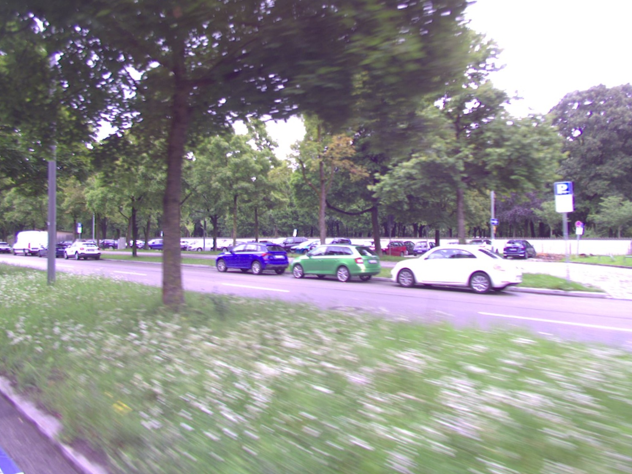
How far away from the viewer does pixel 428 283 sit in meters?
13.9

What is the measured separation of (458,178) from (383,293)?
5.53m

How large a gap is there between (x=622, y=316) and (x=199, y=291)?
35.7 ft

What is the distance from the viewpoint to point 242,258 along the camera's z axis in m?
20.4

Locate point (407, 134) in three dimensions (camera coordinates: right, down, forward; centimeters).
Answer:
(116, -126, 534)

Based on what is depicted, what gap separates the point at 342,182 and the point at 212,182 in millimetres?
8869

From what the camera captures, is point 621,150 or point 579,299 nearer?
point 579,299

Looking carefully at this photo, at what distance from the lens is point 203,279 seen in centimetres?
1812

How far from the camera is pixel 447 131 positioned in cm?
512

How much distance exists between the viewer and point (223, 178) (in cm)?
2395

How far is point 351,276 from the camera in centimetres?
1620

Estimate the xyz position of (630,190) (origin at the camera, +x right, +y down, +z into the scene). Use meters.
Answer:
(36.98, -5.26, 49.67)

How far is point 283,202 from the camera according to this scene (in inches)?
1357

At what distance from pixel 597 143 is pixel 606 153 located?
3337 mm

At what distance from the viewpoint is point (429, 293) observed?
44.0ft

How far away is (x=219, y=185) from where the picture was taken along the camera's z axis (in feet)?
80.9

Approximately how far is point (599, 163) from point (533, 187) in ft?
158

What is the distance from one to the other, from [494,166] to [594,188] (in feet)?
138

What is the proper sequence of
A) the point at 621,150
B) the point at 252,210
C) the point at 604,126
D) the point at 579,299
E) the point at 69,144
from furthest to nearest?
the point at 621,150, the point at 604,126, the point at 252,210, the point at 579,299, the point at 69,144

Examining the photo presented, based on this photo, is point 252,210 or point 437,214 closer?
point 437,214

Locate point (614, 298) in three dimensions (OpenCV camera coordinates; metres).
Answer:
(8.87, 1.77, 12.57)

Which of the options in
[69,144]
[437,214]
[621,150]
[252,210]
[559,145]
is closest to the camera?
[69,144]

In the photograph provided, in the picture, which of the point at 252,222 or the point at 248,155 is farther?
the point at 252,222
